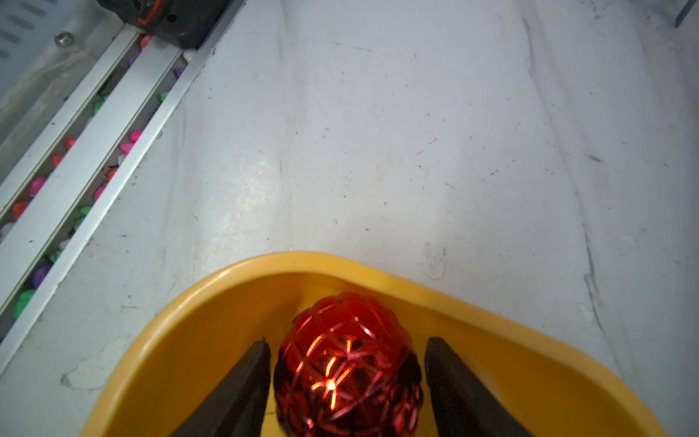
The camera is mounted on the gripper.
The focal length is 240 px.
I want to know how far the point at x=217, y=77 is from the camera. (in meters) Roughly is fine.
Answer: ~0.15 m
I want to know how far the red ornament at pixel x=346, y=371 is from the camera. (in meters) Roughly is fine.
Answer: ~0.07 m
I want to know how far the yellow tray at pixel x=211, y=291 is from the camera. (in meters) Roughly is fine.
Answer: ~0.07 m
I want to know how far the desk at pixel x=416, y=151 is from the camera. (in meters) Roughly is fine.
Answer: ~0.15 m
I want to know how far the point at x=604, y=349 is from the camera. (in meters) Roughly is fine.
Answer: ~0.14 m
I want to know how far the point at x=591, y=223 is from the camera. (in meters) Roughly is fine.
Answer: ~0.15 m
